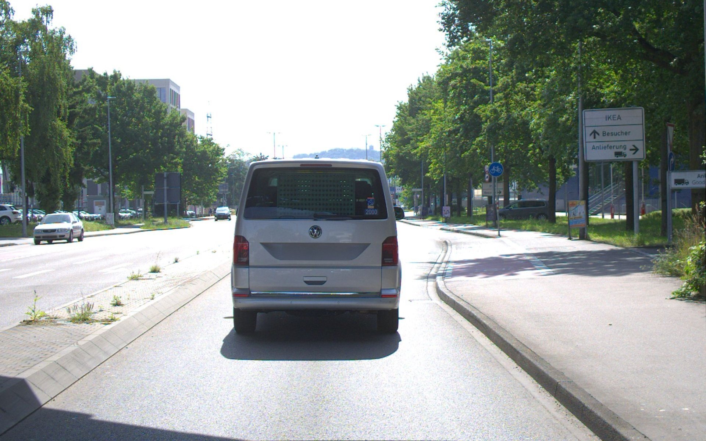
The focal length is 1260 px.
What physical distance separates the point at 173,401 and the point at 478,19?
24.8 m

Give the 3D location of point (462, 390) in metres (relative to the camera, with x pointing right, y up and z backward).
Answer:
(0.91, -1.41, -10.21)

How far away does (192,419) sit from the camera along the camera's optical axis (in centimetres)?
877

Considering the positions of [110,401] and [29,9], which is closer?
[110,401]

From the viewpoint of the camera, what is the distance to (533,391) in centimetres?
1015

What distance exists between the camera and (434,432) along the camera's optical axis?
27.4 feet

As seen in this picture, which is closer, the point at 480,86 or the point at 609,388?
the point at 609,388

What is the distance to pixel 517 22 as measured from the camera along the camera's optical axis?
109 feet

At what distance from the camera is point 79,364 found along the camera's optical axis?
35.5 ft

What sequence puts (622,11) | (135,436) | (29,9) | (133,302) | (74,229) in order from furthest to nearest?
(29,9)
(74,229)
(622,11)
(133,302)
(135,436)

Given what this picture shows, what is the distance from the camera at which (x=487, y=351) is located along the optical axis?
1274 cm

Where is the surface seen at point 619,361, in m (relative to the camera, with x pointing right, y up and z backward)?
(2.32, -1.25, -10.90)

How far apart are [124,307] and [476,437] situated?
8.79m

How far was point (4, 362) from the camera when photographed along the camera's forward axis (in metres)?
10.7

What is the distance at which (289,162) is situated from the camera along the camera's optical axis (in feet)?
43.2

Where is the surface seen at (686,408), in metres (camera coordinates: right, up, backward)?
(2.28, -1.30, -8.56)

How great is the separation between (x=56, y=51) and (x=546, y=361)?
221 feet

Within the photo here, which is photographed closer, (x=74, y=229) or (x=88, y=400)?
(x=88, y=400)

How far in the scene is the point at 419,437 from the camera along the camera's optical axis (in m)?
8.16

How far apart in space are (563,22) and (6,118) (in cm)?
2918

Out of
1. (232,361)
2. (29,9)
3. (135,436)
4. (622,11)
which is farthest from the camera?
(29,9)

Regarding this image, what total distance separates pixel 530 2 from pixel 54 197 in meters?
51.0

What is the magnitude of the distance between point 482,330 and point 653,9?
24273 millimetres
